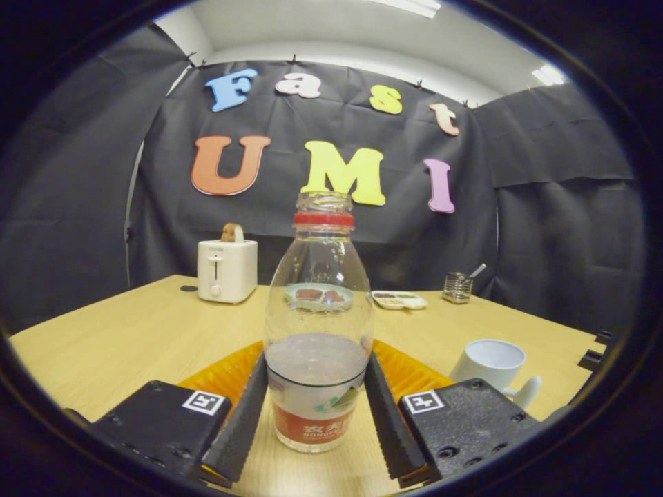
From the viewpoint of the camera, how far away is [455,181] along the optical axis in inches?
38.14

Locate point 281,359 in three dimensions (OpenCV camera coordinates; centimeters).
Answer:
(-2.4, 6.5, 9.9)

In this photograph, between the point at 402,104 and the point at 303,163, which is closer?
the point at 303,163

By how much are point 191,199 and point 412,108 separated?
1.209 m

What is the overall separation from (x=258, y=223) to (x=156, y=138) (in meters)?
0.675

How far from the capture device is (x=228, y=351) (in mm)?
265

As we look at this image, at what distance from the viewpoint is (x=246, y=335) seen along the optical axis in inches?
12.77

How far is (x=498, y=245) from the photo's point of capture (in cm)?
100.6

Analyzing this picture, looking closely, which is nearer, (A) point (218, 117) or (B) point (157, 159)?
(B) point (157, 159)

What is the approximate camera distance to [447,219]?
0.949m

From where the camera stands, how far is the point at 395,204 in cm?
88.8

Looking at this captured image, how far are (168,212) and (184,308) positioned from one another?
1.676ft

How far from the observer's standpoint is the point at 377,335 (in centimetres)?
38.3

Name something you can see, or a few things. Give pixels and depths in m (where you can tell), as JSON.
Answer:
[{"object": "white cup", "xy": [492, 362]}, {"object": "clear plastic bottle", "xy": [318, 325]}, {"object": "metal mesh holder", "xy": [456, 288]}, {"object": "wooden table", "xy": [130, 338]}, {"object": "small plate", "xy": [398, 299], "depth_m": 0.610}, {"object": "white toaster", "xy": [226, 270], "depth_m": 0.464}]

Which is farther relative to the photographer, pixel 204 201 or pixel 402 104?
pixel 402 104

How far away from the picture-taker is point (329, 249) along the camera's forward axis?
0.351 ft

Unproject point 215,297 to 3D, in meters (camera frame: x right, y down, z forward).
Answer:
(-0.265, 0.127, 0.458)

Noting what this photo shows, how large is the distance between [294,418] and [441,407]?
91mm
